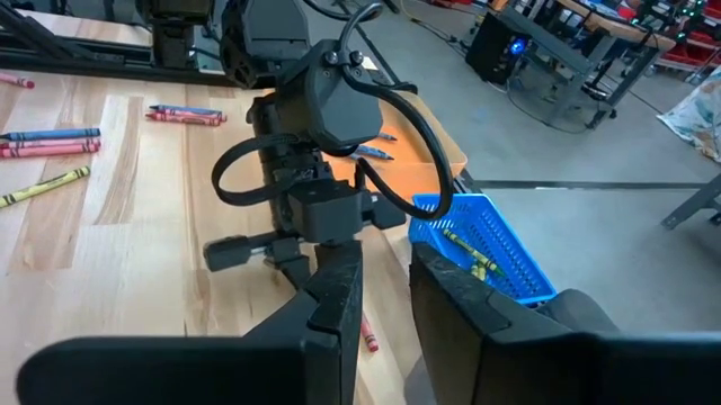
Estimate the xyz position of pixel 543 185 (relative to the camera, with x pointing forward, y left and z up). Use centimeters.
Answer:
(233.1, -118.1, 9.1)

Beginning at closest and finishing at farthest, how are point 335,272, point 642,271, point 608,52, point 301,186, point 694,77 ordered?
point 335,272 → point 301,186 → point 642,271 → point 608,52 → point 694,77

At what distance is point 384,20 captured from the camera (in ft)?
12.966

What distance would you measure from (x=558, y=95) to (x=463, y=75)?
2.831 ft

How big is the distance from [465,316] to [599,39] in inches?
137.98

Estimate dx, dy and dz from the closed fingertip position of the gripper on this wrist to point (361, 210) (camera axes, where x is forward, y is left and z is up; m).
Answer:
(0.168, 0.009, 0.010)

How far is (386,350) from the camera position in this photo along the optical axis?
1.122 ft

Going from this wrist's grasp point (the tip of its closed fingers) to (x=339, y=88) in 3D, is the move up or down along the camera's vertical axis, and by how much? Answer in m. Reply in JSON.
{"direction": "up", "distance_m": 0.094}

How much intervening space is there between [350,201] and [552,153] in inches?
112.47

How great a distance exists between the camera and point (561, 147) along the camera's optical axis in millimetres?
2818

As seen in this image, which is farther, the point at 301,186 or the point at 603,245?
the point at 603,245

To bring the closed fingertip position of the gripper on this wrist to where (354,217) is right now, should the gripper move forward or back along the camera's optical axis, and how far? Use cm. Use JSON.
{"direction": "forward", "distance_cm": 16.5}

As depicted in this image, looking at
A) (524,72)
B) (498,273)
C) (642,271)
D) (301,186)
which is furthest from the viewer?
(524,72)

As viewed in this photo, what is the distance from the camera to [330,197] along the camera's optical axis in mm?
269

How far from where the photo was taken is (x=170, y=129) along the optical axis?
0.477 metres

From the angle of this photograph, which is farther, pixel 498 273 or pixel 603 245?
pixel 603 245

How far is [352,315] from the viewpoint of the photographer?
72mm

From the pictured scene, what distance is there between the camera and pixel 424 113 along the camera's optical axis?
586mm

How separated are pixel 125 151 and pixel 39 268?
16.8cm

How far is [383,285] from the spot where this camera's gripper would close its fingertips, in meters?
0.297

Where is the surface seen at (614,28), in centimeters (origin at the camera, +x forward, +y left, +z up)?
(256.7, -181.3, 120.8)

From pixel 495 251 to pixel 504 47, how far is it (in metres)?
3.221

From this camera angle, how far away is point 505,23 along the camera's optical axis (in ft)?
10.356

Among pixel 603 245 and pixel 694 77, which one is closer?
pixel 603 245

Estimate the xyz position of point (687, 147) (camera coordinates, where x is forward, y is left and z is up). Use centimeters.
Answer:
(364.4, -330.8, 51.5)

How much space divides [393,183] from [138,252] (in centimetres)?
29.6

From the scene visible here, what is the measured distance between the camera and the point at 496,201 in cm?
205.5
